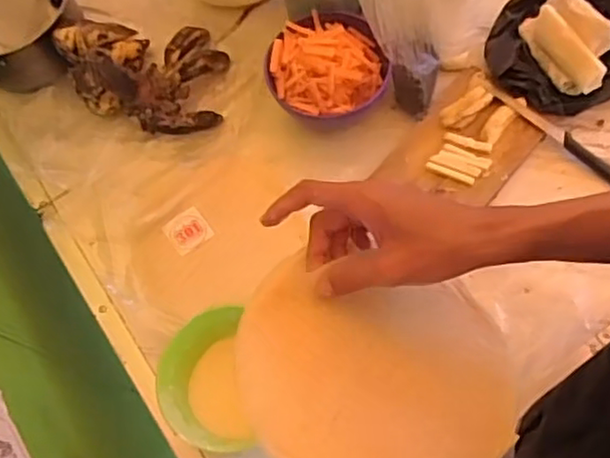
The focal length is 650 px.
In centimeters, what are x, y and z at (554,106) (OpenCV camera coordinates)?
(30.6, -14.7, 79.6)

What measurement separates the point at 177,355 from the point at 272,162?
282 mm

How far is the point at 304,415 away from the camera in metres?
0.438

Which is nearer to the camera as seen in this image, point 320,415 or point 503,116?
point 320,415

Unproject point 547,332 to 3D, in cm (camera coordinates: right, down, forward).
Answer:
(27.0, 11.5, 69.7)

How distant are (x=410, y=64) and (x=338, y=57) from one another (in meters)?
0.087

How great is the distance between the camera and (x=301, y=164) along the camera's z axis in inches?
33.17

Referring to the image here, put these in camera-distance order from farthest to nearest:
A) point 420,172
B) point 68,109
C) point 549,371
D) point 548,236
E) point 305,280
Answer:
1. point 68,109
2. point 420,172
3. point 549,371
4. point 305,280
5. point 548,236

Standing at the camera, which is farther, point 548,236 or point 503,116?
point 503,116

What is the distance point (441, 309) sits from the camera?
51.4cm

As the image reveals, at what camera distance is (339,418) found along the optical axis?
1.451 ft

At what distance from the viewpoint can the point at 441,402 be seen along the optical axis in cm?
46.4

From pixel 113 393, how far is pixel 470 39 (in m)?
0.702

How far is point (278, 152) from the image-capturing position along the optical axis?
84.6 cm

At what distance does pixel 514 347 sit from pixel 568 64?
13.69 inches

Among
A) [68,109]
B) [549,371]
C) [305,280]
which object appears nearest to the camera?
[305,280]

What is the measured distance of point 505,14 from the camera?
0.851 meters

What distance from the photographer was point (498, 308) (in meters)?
0.707

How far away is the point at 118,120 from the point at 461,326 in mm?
556

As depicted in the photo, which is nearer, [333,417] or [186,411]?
[333,417]

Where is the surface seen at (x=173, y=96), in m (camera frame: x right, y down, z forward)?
(-0.161, -0.161, 0.859)

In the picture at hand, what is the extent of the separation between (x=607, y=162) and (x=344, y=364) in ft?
1.622

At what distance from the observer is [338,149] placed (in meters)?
0.854
